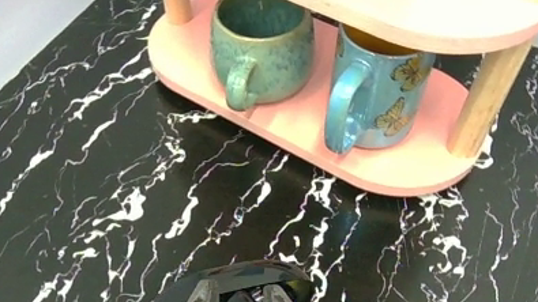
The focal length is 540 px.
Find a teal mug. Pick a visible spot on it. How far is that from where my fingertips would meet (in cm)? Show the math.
Where the fingertips would meet: at (241, 298), depth: about 14.9 cm
Teal mug: at (264, 19), depth: about 54.3 cm
Ahead = object depth - fingertip depth = 54.3 - 14.9 = 39.4 cm
Right of the fingertips: about 1.9 cm
Down from the fingertips: about -23.3 cm
Total distance = sqrt(ahead^2 + right^2 + down^2) = sqrt(39.4^2 + 1.9^2 + (-23.3)^2) = 45.8 cm
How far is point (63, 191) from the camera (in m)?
0.54
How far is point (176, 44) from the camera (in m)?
0.61
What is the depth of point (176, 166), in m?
0.55
